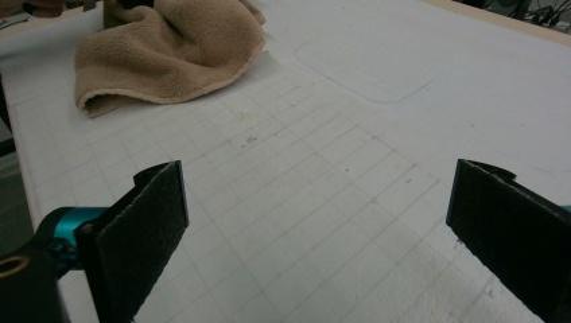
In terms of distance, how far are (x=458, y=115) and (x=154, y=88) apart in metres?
0.284

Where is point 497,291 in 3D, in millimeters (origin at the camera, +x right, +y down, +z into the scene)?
(115, 71, 158)

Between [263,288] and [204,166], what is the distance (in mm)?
107

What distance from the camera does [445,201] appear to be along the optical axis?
0.646 feet

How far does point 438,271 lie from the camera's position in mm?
167

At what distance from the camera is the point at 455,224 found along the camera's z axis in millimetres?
94

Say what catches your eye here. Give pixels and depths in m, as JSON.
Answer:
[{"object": "towel", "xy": [167, 46], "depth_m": 0.300}]

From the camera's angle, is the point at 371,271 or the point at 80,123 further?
the point at 80,123

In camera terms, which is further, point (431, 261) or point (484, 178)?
point (431, 261)

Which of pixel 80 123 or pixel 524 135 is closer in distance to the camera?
pixel 524 135

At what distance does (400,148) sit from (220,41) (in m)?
0.204

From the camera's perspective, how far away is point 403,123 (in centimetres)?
25.0

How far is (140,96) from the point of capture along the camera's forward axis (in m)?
0.281

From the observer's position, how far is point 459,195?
0.092 meters

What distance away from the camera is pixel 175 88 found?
286mm

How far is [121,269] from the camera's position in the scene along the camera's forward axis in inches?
2.50

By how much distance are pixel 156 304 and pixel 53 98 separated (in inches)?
10.42

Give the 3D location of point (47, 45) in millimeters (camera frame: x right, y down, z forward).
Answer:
(-315, -154, 386)
